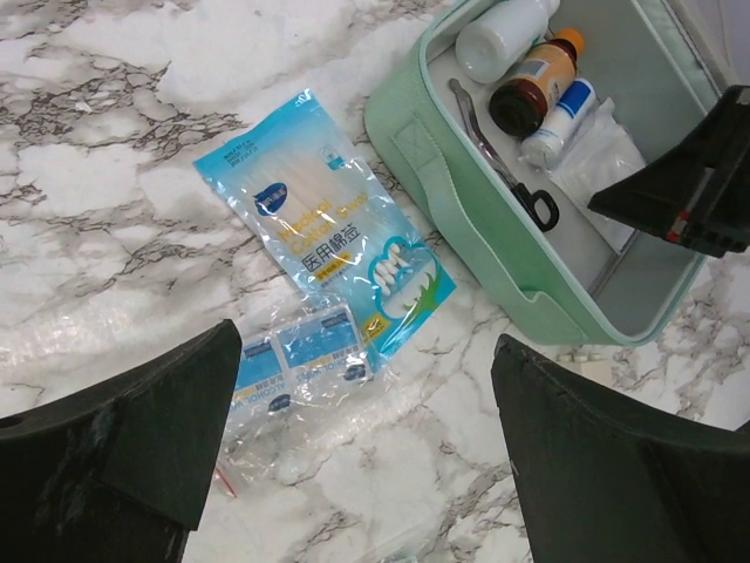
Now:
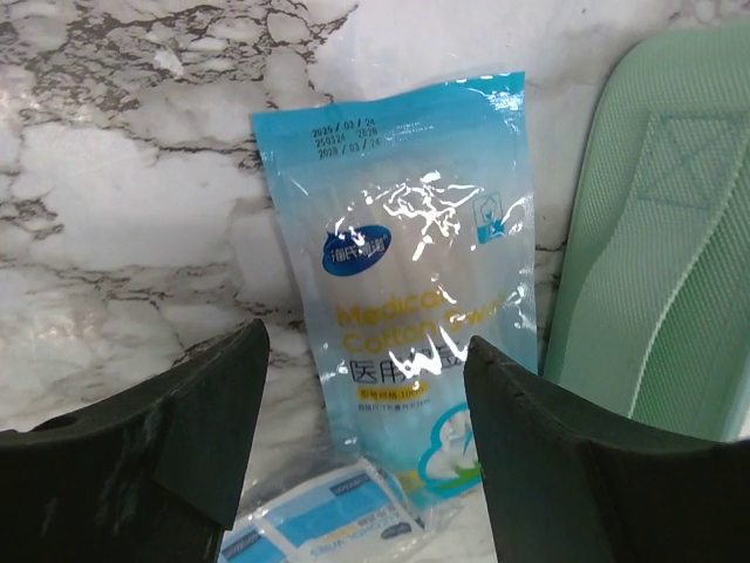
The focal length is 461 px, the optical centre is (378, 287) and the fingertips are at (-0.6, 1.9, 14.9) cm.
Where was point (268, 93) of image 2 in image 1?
[138, 109]
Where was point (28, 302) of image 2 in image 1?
[35, 240]
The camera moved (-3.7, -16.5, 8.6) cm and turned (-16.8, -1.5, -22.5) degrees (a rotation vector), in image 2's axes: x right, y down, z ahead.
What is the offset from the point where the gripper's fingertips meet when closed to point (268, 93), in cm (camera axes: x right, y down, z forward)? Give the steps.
In image 1: (138, 109)
Lens distortion: small
Corrected for the turn = (138, 109) rotated by (16.8, 1.5, 22.5) degrees = (236, -166)
Parallax in y = -166 - 93 = -259 px
Pixels from centre = -166 - 287 = -453 px
Depth = (focal length × move down - pixels from centre × move ahead) / parallax = (461 × (-16.5) - (-453) × 8.6) / (-259) = (-7606.5 - (-3895.8)) / (-259) = -3710.7 / (-259) = 14.3 cm
Right of the camera = (x - centre x) × depth / focal length = (268 - 378) × 14.3 / 461 = -3.4 cm
Down from the camera = (y - centre y) × depth / focal length = (93 - 287) × 14.3 / 461 = -6.0 cm
Offset = (right, down, depth) - fingertips = (-3.4, -6.0, 14.3) - (-0.6, 1.9, 14.9) = (-2.8, -7.9, -0.6) cm
Would closing now pinch that exact spot? no
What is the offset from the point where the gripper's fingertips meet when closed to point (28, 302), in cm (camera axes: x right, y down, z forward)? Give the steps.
In image 1: (35, 240)
Lens distortion: small
Corrected for the turn = (35, 240) rotated by (16.8, 1.5, 22.5) degrees = (89, -44)
Parallax in y = -44 - 302 = -346 px
Pixels from centre = -44 - 287 = -331 px
Depth = (focal length × move down - pixels from centre × move ahead) / parallax = (461 × (-16.5) - (-331) × 8.6) / (-346) = (-7606.5 - (-2846.6)) / (-346) = -4759.9 / (-346) = 13.8 cm
Right of the camera = (x - centre x) × depth / focal length = (28 - 378) × 13.8 / 461 = -10.5 cm
Down from the camera = (y - centre y) × depth / focal length = (302 - 287) × 13.8 / 461 = 0.4 cm
Offset = (right, down, depth) - fingertips = (-10.5, 0.4, 13.8) - (-0.6, 1.9, 14.9) = (-9.9, -1.5, -1.1) cm
Would closing now pinch that exact spot? no
